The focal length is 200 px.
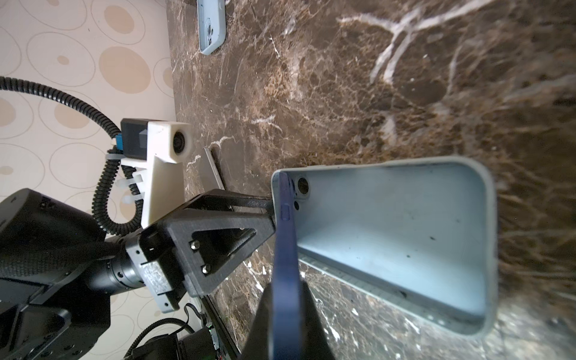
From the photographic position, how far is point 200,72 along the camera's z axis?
0.35m

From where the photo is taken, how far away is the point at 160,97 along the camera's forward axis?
57.7 centimetres

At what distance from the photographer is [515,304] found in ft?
0.27

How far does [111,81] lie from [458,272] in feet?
2.37

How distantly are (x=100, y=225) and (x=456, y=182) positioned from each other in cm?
25.8

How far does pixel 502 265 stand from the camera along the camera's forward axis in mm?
83

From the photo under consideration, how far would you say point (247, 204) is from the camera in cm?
20.2

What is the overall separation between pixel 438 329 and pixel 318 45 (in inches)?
7.02

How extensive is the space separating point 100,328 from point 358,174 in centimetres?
26.7

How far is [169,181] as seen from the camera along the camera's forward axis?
18.4 centimetres

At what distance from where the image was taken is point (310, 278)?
0.18 m

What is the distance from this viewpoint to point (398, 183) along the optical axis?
0.364ft

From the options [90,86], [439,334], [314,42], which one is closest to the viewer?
[439,334]

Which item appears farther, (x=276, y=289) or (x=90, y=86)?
(x=90, y=86)

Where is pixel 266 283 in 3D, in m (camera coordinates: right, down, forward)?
(-0.027, 0.120, 0.246)

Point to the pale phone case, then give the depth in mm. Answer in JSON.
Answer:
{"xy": [405, 237], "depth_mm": 111}

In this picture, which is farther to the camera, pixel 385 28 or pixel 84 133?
pixel 84 133

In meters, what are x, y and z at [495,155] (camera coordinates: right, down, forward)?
(0.085, -0.009, 0.082)
